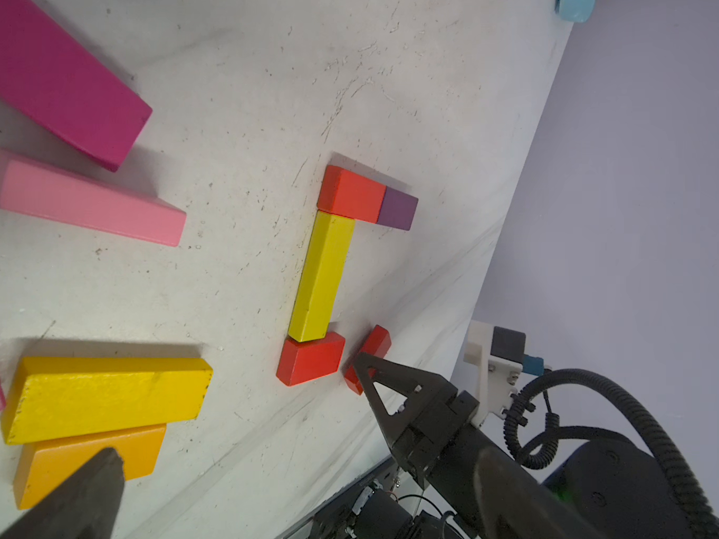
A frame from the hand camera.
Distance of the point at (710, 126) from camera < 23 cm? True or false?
False.
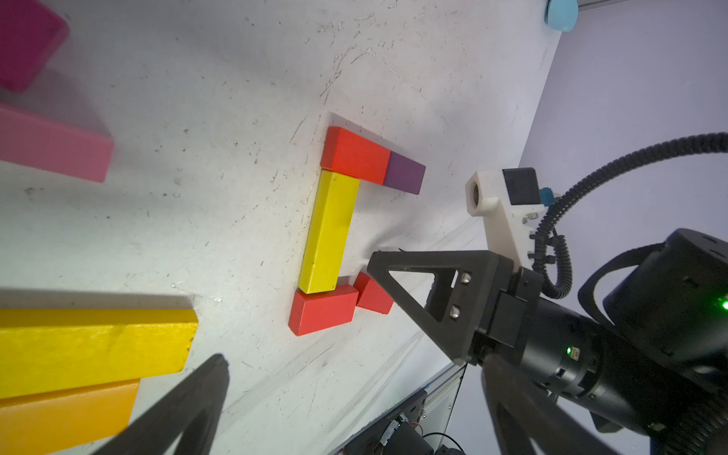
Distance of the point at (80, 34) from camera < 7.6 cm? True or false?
False.
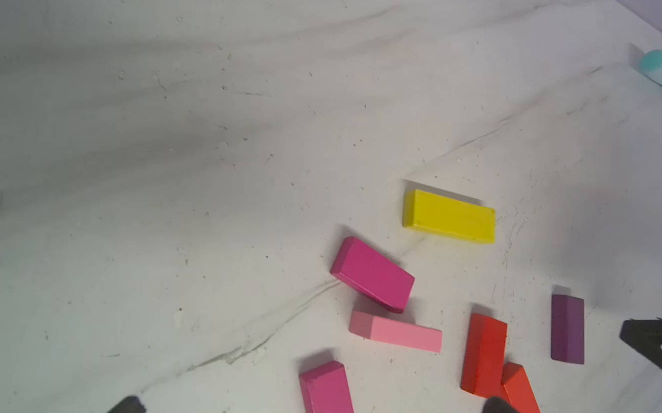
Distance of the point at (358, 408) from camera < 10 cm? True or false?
False.
